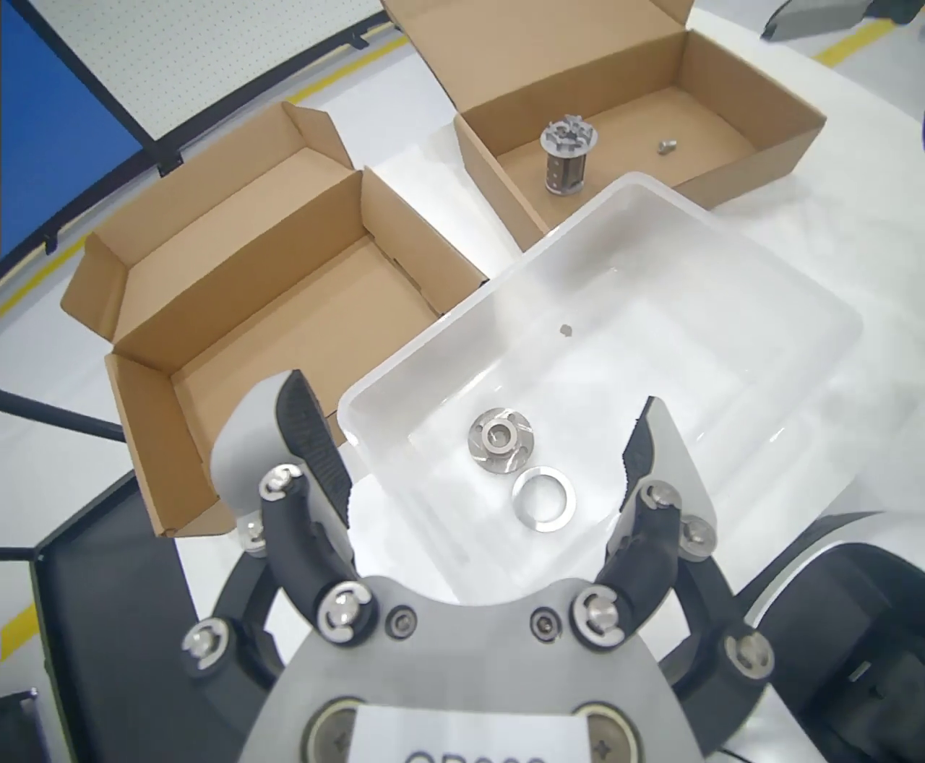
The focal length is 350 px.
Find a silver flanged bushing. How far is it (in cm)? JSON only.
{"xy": [499, 436], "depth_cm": 29.9}
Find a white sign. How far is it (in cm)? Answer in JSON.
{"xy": [386, 735], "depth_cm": 4.7}
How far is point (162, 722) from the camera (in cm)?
44.4
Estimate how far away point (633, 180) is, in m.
0.269
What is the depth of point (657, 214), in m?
0.277
